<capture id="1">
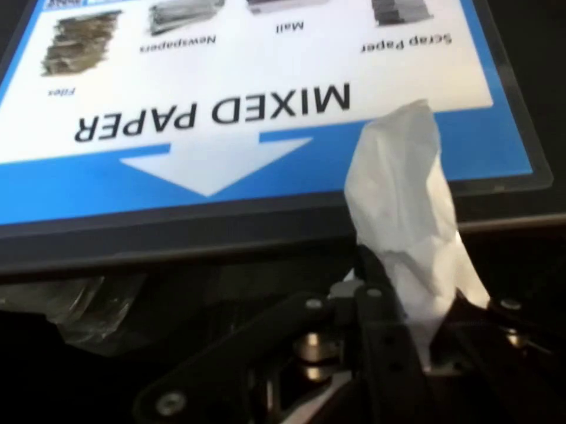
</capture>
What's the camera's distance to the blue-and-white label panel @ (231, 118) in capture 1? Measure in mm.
216

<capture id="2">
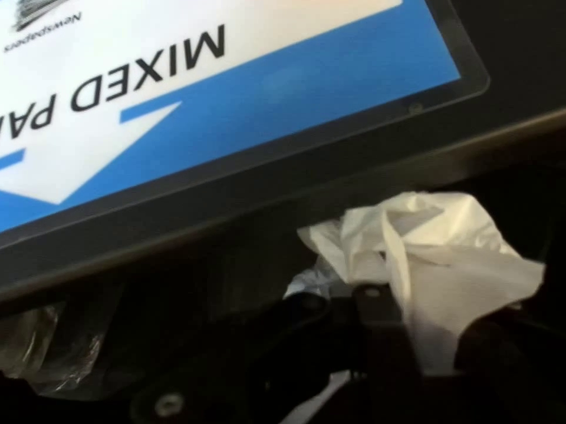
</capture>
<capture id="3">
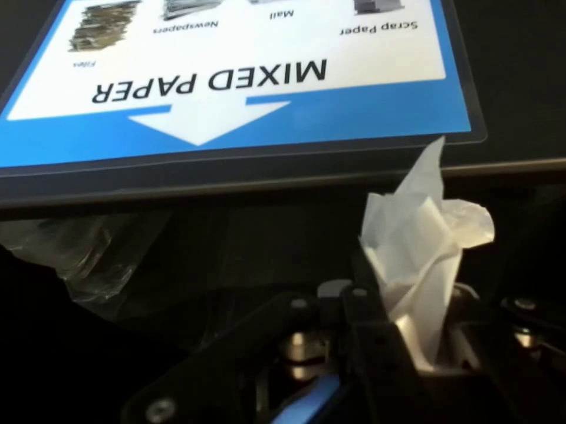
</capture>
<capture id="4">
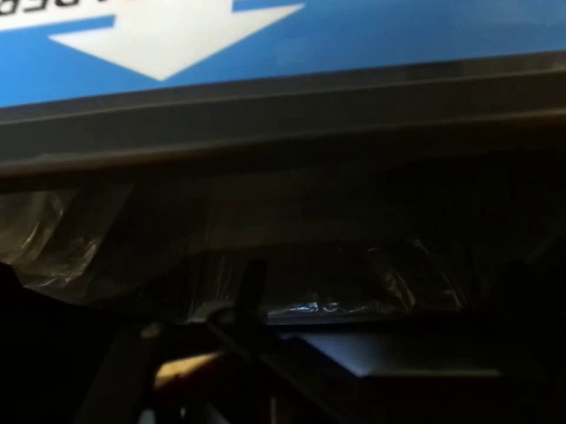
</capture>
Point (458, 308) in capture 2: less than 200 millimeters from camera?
yes

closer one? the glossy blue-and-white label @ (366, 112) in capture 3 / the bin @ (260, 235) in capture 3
glossy blue-and-white label

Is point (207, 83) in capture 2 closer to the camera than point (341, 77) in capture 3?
yes

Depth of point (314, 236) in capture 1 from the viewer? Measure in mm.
179

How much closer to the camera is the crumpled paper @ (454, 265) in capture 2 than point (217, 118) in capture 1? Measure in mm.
87

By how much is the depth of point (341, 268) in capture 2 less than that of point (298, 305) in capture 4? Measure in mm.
368

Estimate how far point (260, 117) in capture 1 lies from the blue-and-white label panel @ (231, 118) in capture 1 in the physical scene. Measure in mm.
14

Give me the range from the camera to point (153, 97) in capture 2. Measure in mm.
163

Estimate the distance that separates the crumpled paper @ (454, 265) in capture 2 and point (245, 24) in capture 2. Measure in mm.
114

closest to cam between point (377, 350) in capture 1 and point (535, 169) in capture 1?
point (377, 350) in capture 1

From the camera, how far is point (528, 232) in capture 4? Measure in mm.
296

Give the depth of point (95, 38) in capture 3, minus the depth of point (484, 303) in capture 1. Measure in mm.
176

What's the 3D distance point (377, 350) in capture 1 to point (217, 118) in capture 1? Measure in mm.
156

